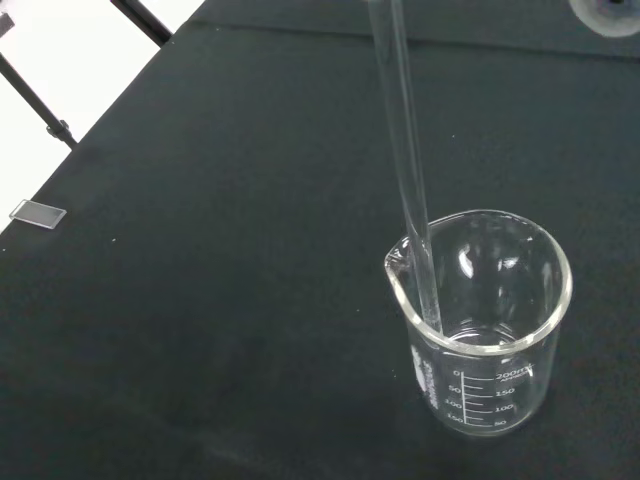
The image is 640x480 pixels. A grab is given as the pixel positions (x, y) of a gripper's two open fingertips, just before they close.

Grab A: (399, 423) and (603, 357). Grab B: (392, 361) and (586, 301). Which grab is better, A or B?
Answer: B

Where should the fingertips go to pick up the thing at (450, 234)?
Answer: [[370, 309], [586, 309]]

